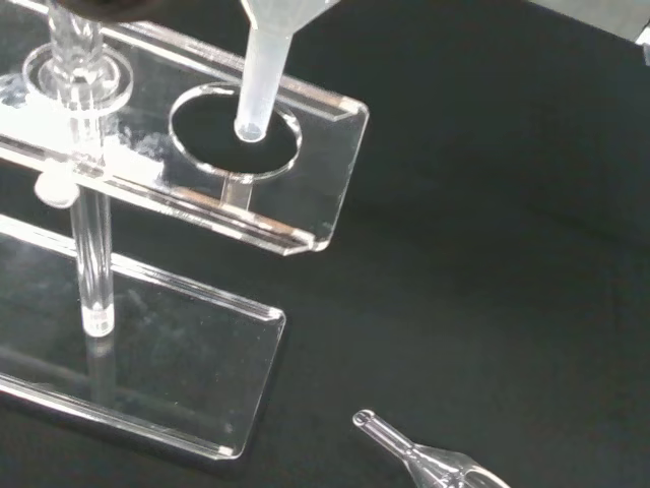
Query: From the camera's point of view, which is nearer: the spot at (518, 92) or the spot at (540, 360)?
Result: the spot at (540, 360)
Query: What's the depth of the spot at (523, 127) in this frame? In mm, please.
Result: 578mm
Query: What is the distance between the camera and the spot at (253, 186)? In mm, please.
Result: 203mm
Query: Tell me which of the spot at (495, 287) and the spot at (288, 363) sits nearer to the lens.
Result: the spot at (288, 363)
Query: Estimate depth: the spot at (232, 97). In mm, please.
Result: 225mm
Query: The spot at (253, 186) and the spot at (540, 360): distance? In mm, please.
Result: 297mm
